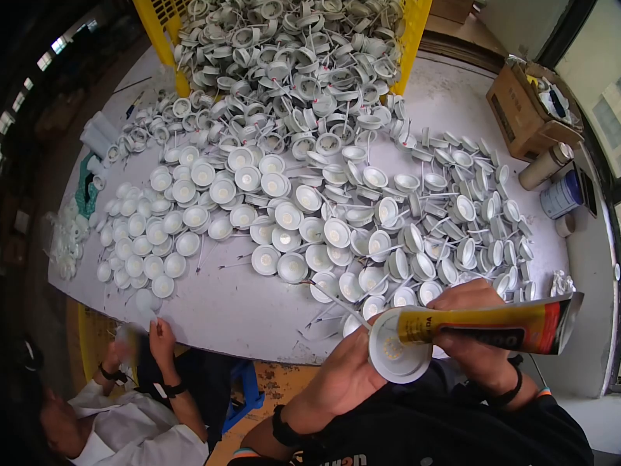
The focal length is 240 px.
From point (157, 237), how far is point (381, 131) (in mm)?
752

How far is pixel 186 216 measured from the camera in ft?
1.886

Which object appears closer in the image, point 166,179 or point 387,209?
point 387,209

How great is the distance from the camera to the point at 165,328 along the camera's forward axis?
0.470 meters

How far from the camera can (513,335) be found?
0.096 m

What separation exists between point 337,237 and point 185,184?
18.20 inches

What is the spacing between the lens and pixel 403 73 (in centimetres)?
57.5

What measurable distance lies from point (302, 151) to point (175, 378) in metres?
0.695

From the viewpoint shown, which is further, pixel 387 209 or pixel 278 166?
pixel 278 166

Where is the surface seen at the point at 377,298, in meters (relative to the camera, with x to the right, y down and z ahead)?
(0.151, 0.151, 0.517)

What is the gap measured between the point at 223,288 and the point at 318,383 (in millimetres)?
437

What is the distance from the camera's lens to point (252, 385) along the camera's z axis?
97.5cm

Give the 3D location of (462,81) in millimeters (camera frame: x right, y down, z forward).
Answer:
(677, -704, 763)

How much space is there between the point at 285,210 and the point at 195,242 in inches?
10.44

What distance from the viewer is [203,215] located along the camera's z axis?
59.8 centimetres

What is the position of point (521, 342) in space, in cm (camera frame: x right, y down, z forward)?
(13.0, 7.1, 9.3)

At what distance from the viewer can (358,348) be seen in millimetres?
185

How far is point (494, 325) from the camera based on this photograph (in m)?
0.106

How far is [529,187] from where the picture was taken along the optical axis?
0.582 meters

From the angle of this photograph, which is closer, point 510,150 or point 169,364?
point 169,364

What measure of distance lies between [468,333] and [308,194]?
50.8 centimetres
